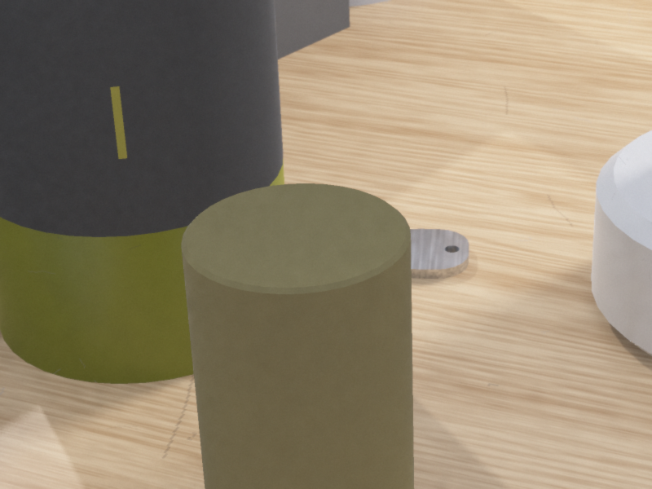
Does point 377,483 or point 420,301 sit farther from the camera? Tell me briefly. Answer: Of point 377,483 and point 420,301, the more distant from the viewpoint is point 420,301.
Please compute the straight-line distance between point 148,50 and point 345,304. Tell me briefly. Answer: The vector from point 148,50 to point 345,304 has a length of 0.112 m.
I'd like the distance from the camera to point 222,55. Tell me briefly. Answer: Point 222,55 sits 0.330 m from the camera.
